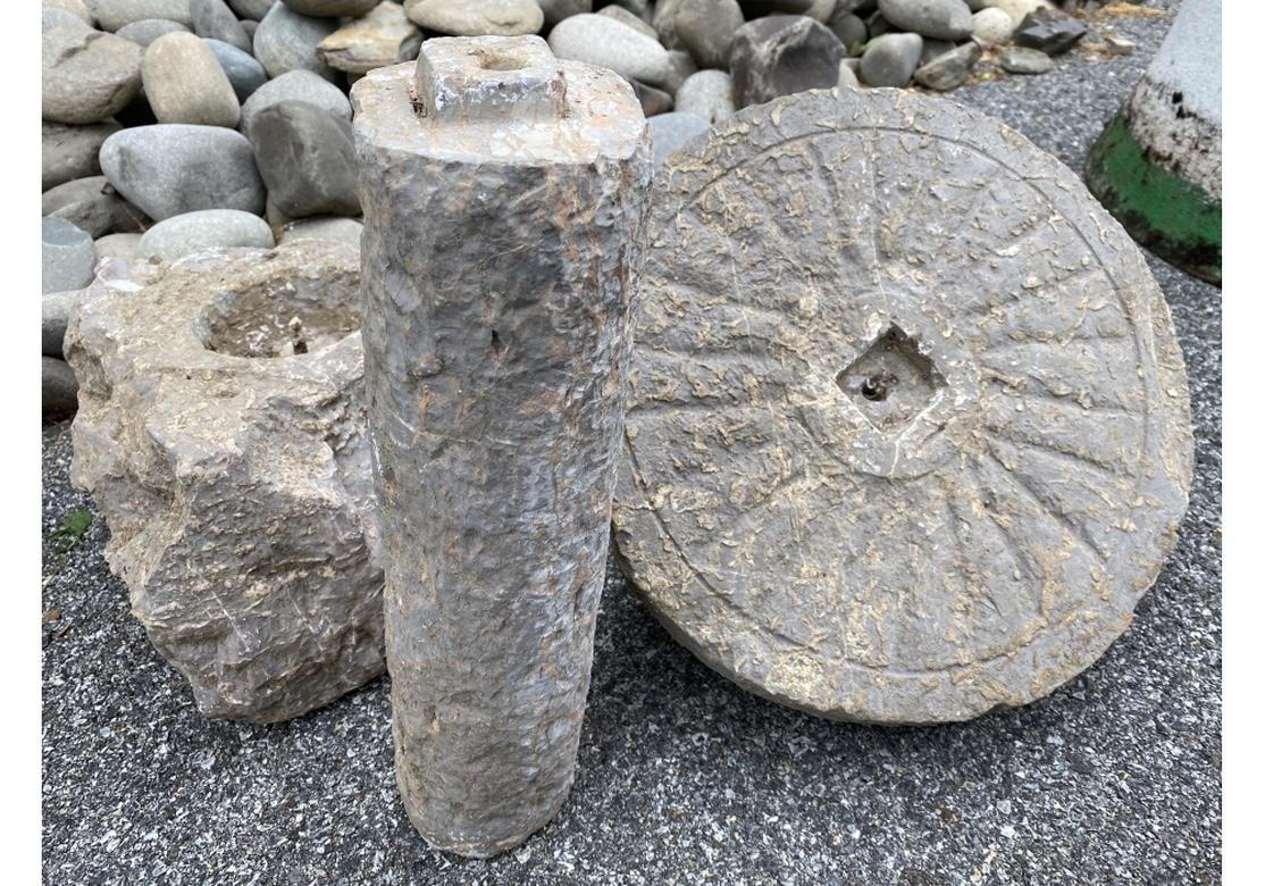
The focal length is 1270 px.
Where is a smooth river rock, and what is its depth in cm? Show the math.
Location: (182, 168)
Opposite edges: (101, 158), (262, 181)
Size in pixels = √((262 - 101)² + (181 - 158)²) = 163 px
True size ≈ 17.6 cm
Distance from the camera = focal length · true size / size in pixels = 1270 · 17.6 / 163 = 137.1 cm
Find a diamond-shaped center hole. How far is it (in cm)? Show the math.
Location: (890, 379)
Opposite edges: (856, 404), (924, 357)
Size in pixels = √((924 - 856)² + (404 - 357)²) = 83 px
True size ≈ 6.3 cm
Distance from the camera = focal length · true size / size in pixels = 1270 · 6.3 / 83 = 96.4 cm
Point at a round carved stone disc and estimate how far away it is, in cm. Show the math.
Location: (897, 414)
Opposite edges: (831, 95), (957, 718)
Size in pixels = √((957 - 831)² + (718 - 95)²) = 636 px
True size ≈ 46.9 cm
Distance from the camera = focal length · true size / size in pixels = 1270 · 46.9 / 636 = 93.7 cm
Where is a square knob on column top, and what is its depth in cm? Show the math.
Location: (489, 80)
Opposite edges: (413, 75), (566, 85)
Size in pixels = √((566 - 413)² + (85 - 75)²) = 153 px
True size ≈ 7.7 cm
Distance from the camera = focal length · true size / size in pixels = 1270 · 7.7 / 153 = 63.9 cm
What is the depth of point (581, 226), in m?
0.632
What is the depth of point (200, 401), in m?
0.893
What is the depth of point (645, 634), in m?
1.041
